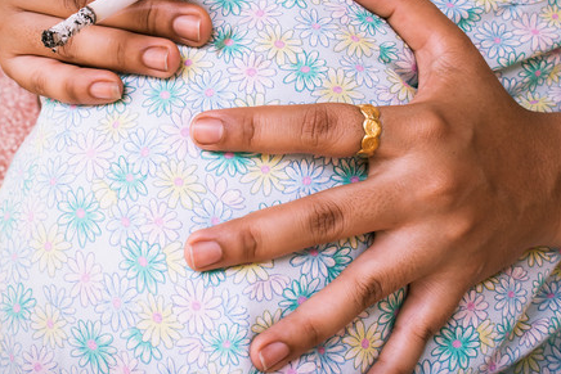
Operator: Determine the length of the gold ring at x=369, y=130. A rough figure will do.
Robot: about 0.02 m
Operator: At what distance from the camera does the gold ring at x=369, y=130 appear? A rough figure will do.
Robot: about 0.36 m
